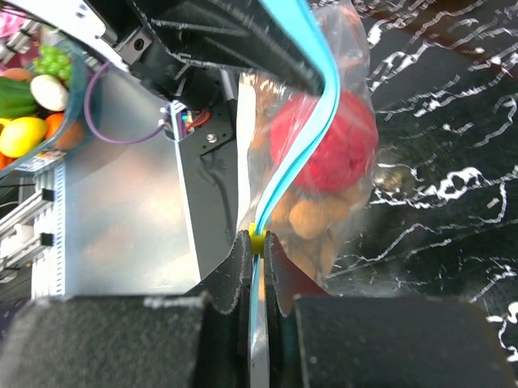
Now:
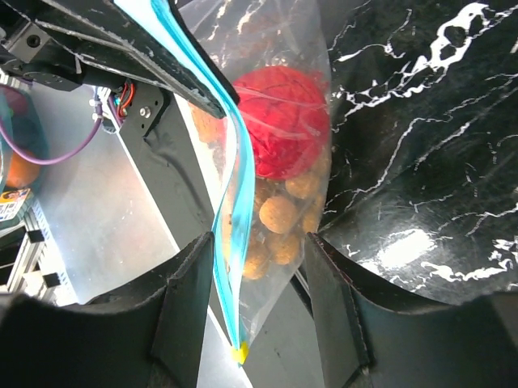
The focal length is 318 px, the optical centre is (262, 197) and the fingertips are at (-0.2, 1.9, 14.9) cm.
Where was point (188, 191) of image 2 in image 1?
[223, 210]
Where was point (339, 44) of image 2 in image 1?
[382, 155]
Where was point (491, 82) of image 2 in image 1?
[471, 220]
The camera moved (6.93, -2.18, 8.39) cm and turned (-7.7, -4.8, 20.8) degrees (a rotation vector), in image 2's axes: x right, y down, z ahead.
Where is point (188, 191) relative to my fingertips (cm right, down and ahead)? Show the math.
Same point in image 1: (223, 210)
Lens distortion: small
With the camera's turn undone = (223, 210) rotated by (7.7, 4.8, -20.8) degrees = (249, 176)
Shift in x = 249 - 188 = 61 px
Pixels from centre = 249 - 262 = -13 px
Depth = (focal length * move right - pixels from centre * move ahead) / shift = (318 * 6.93 - (-13) * 8.39) / 61 = (2203.74 - (-109.07)) / 61 = 2312.81 / 61 = 37.9 cm
Right of the camera = (x - centre x) * depth / focal length = (188 - 262) * 37.9 / 318 = -8.8 cm
Down from the camera = (y - centre y) * depth / focal length = (191 - 197) * 37.9 / 318 = -0.7 cm
Offset = (right, down, depth) - fingertips = (-8.8, -0.7, 37.9) - (-0.2, 1.9, 14.9) = (-8.6, -2.6, 23.0) cm
Would closing now pinch that exact spot? no
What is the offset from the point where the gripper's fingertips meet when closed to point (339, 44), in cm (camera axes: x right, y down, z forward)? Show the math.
Same point in image 1: (382, 155)
Lens distortion: small
With the camera's turn undone = (382, 155) rotated by (7.7, 4.8, -20.8) degrees = (385, 61)
Shift in x = 385 - 339 = 46 px
Pixels from centre = 385 - 262 = 123 px
Depth = (focal length * move right - pixels from centre * move ahead) / shift = (318 * 6.93 - 123 * 8.39) / 46 = (2203.74 - 1031.97) / 46 = 1171.77 / 46 = 25.5 cm
Right of the camera ~ 6.2 cm
Down from the camera ~ -12.4 cm
Offset = (right, down, depth) - fingertips = (6.2, -12.4, 25.5) - (-0.2, 1.9, 14.9) = (6.4, -14.3, 10.6) cm
Would closing now pinch that exact spot? no
